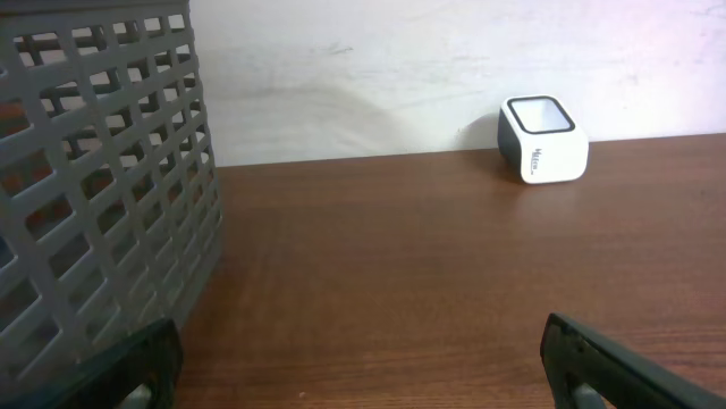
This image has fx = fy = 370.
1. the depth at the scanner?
0.481 m
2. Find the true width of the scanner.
0.119 m
